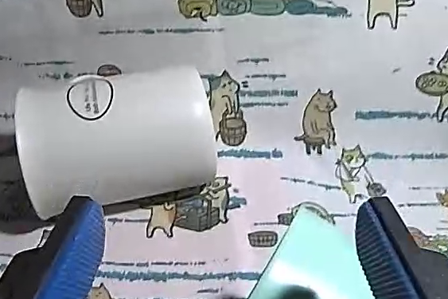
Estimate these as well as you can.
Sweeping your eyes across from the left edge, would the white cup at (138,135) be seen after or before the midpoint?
Before

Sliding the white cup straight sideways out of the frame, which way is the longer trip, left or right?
Right

